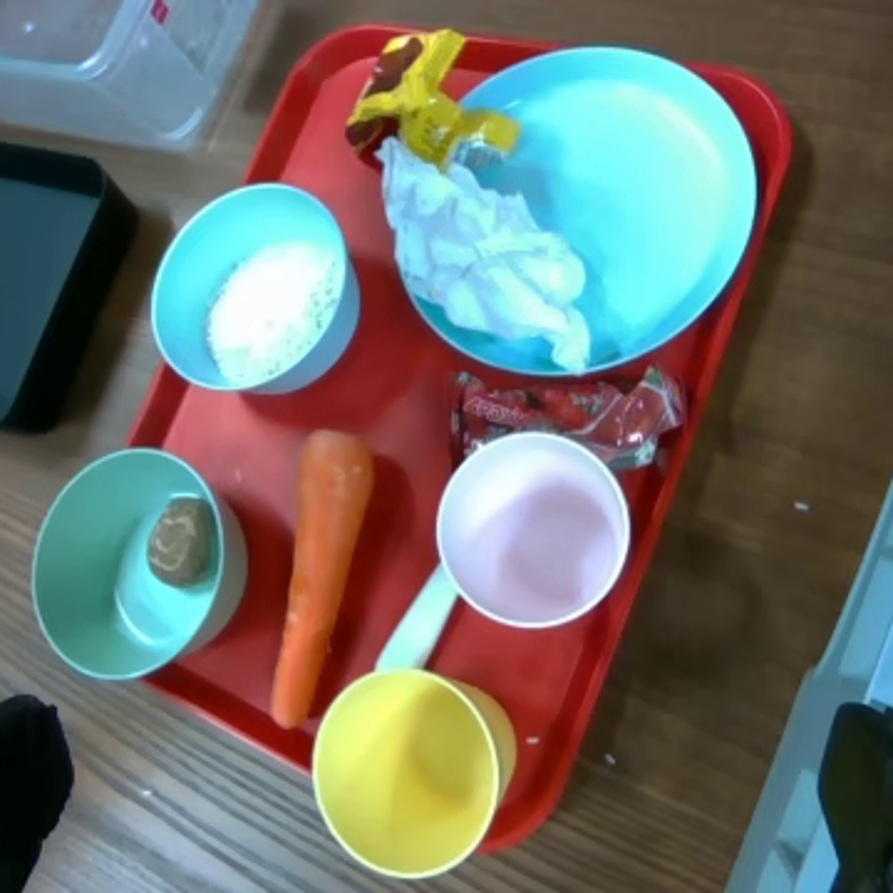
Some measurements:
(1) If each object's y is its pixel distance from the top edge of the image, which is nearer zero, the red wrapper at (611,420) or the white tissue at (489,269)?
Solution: The white tissue.
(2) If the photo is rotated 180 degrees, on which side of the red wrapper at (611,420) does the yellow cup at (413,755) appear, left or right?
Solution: Right.
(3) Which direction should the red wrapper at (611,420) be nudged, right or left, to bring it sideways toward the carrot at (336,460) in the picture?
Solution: Left.
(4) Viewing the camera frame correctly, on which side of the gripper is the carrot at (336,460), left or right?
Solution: Left.
